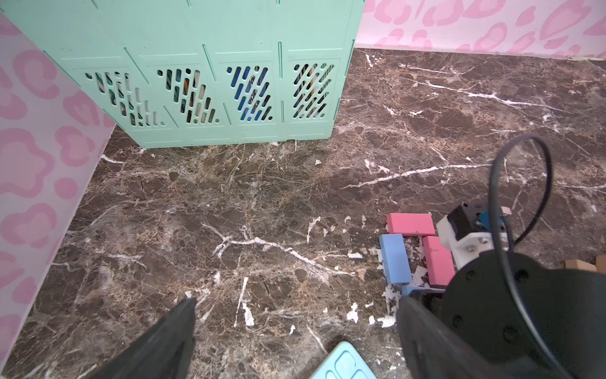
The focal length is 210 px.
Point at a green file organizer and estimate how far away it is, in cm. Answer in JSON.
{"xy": [196, 71], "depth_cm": 25.3}
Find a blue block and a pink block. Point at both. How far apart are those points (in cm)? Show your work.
Blue block: pixel (396, 266), depth ≈ 28.2 cm
Pink block: pixel (440, 267), depth ≈ 28.2 cm
Offset across the image ≈ 5.9 cm
Depth offset = 28.2 − 28.2 = 0.0 cm
Total distance = √(offset across the image² + depth offset²) = √(5.9² + 0.0²) = 5.9 cm
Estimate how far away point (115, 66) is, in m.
0.24
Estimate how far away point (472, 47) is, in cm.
48.2
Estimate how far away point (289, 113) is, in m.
0.32
